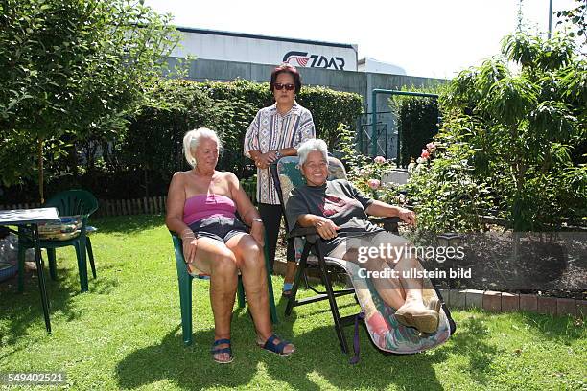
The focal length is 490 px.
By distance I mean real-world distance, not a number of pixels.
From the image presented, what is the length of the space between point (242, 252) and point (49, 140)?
11.9 feet

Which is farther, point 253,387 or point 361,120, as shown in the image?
point 361,120

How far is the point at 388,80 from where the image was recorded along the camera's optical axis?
15.9 metres

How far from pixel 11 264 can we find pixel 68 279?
1.63 ft

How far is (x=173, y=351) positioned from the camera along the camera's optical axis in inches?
118

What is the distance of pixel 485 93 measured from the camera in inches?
139

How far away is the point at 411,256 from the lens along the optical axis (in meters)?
2.92

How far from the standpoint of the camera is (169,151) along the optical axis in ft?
28.1

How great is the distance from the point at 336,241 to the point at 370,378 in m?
0.86

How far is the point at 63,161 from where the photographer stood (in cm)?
808

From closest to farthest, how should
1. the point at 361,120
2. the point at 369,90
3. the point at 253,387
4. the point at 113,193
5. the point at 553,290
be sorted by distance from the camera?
1. the point at 253,387
2. the point at 553,290
3. the point at 113,193
4. the point at 361,120
5. the point at 369,90

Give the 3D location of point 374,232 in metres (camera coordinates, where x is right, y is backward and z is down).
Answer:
(0.53, -3.20, 0.24)

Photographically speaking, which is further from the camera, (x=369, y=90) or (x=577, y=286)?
(x=369, y=90)

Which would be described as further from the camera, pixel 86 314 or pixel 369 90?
pixel 369 90

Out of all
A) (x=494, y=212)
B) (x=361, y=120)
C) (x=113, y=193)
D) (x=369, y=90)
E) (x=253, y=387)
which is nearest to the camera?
(x=253, y=387)

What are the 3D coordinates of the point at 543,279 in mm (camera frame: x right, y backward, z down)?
(1890, -3689, 635)

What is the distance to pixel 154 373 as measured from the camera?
2721 mm

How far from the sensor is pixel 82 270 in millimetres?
4168

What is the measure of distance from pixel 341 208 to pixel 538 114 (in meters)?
1.50

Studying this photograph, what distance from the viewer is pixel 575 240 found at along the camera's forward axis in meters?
3.88

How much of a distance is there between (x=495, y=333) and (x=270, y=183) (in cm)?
191

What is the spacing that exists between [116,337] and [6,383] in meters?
0.70

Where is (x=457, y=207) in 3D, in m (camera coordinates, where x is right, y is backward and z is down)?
(1.39, -4.12, 0.10)
